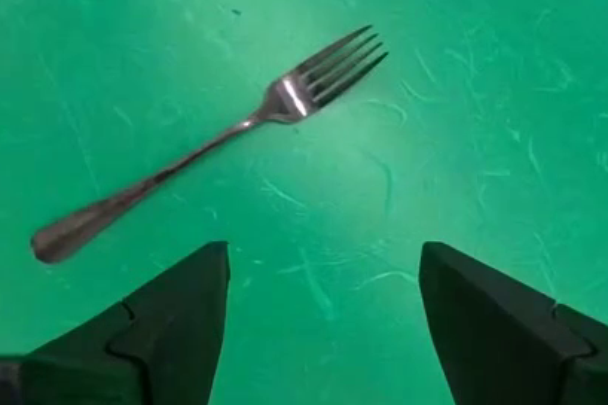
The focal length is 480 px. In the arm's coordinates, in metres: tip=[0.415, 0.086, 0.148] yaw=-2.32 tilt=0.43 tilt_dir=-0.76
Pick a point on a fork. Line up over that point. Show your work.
Fork: pixel (323, 76)
Where the gripper would land: (295, 237)
Offset right in the picture ≈ 0.015 m
Offset up in the picture ≈ 0.089 m
Picture right, in the arm's axes = (cos(yaw), sin(yaw)) = (cos(-2.32), sin(-2.32)) = (-0.681, -0.732)
Picture up, in the arm's axes = (-sin(yaw), cos(yaw)) = (0.732, -0.681)
Move = offset right × picture right + offset up × picture up = 0.015 × (-0.681, -0.732) + 0.089 × (0.732, -0.681) = (0.055, -0.072) m
New position = tip + move = (0.415, 0.086) + (0.055, -0.072) = (0.470, 0.014) m
Length of the move = √(0.055² + (-0.072)²) = 0.091 m
Lined up already (within 0.02 m)? 0.091 ≥ 0.02, so no
